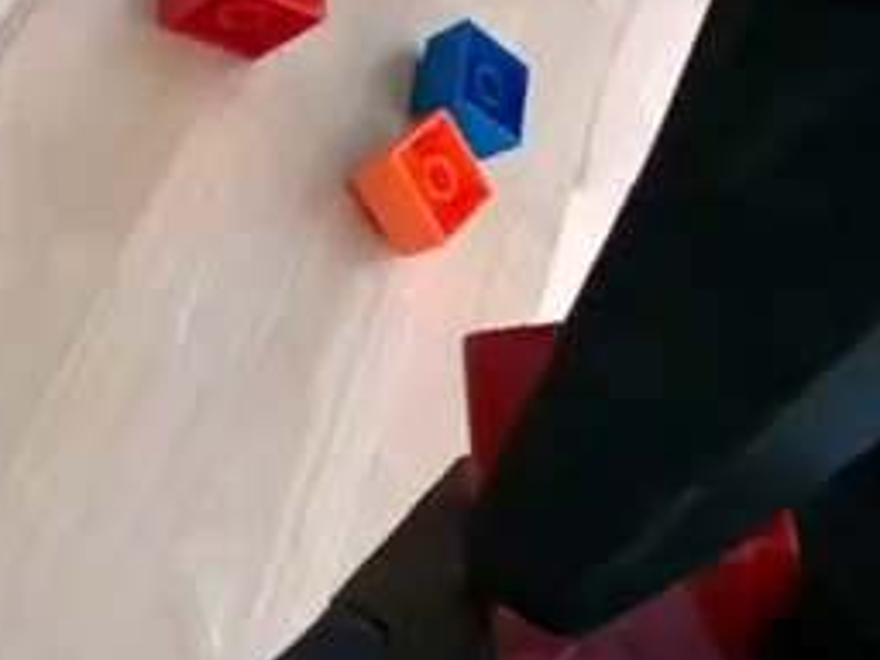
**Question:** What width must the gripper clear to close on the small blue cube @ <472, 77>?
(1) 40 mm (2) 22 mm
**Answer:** (1) 40 mm

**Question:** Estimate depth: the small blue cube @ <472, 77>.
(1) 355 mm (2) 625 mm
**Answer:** (1) 355 mm

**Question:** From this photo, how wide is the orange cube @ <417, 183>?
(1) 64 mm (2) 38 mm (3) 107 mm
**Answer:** (2) 38 mm

